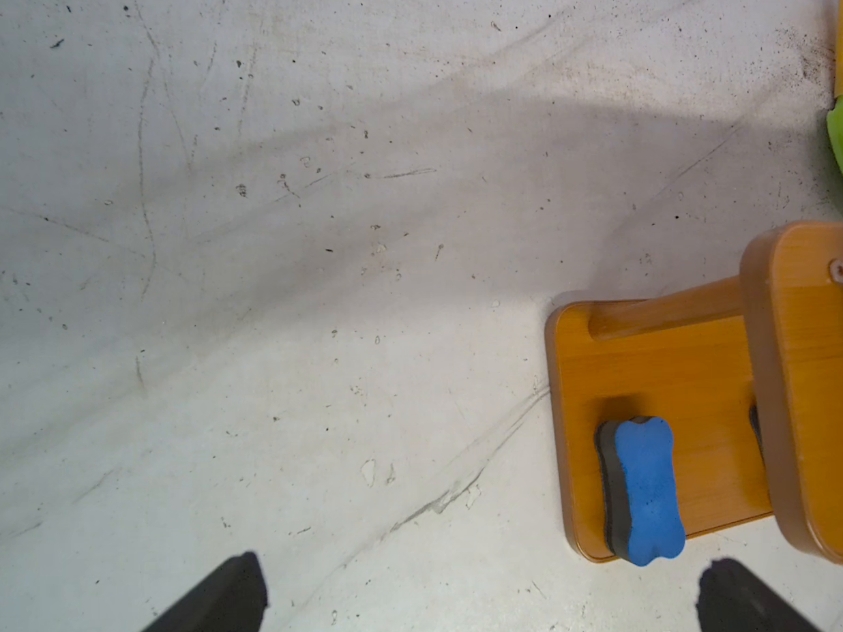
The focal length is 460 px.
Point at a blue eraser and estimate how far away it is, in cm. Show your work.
Position in the image: (646, 530)
Edge pixels: (605, 496), (675, 487)
Size in the image = √((675 − 605)² + (496 − 487)²) = 71 px
Physical size ≈ 3.8 cm
Distance from the camera = focal length × physical size / size in the image = 460 × 3.8 / 71 = 24.6 cm
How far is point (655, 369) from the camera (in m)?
0.282
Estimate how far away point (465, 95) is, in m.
0.273
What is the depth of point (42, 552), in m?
0.182
